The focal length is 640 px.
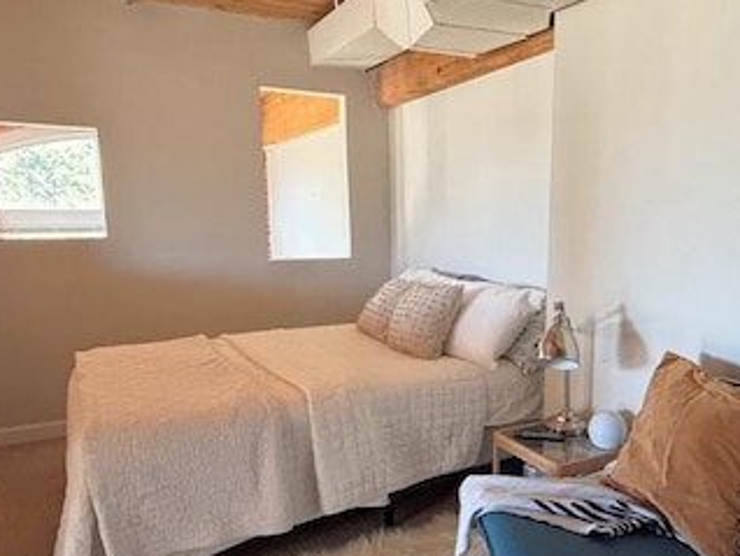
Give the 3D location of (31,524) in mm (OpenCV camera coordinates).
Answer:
(-1386, 1043, 2818)

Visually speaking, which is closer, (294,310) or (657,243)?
(657,243)

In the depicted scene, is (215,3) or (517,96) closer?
(517,96)

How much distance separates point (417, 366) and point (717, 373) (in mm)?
1209

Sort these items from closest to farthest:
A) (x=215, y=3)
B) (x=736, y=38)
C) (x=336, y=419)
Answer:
(x=736, y=38)
(x=336, y=419)
(x=215, y=3)

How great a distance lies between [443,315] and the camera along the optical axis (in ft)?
9.56

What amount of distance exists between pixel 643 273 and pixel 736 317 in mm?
407

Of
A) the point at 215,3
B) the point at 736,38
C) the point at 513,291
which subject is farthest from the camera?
the point at 215,3

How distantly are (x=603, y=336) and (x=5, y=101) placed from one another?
327 centimetres

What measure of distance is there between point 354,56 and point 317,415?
2.49 metres

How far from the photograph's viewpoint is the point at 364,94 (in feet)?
14.7

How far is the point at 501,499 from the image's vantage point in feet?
5.69

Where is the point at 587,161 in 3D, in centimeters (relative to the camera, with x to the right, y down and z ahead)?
(84, -44, 241)

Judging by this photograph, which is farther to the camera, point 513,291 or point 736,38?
point 513,291

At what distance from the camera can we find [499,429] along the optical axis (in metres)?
2.57

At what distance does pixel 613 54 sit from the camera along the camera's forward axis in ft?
7.48

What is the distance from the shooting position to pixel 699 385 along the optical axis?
5.50 ft

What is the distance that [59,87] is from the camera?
3.81m

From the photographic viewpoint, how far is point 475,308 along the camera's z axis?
293 centimetres

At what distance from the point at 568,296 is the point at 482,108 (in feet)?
4.39

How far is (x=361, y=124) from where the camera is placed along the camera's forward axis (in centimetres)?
449

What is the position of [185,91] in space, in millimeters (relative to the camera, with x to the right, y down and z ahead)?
(-1049, -1076, 4082)

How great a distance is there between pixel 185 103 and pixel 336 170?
3.98 feet
